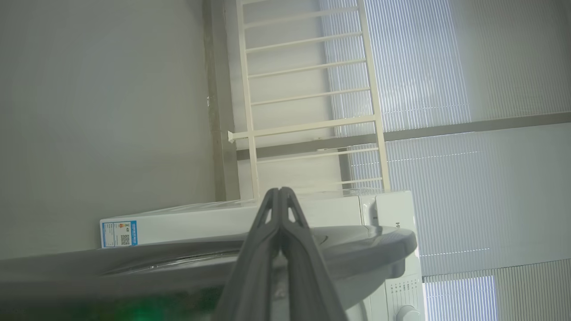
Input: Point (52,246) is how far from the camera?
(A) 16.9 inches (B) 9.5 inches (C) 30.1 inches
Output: A
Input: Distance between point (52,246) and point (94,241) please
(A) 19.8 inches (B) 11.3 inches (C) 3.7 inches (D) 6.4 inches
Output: C
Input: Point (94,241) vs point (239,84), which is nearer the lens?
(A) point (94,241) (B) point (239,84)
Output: A
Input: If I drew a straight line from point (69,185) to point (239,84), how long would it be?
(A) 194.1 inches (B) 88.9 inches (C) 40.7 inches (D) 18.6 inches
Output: C
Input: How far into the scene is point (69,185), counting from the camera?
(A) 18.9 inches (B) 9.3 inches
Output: A
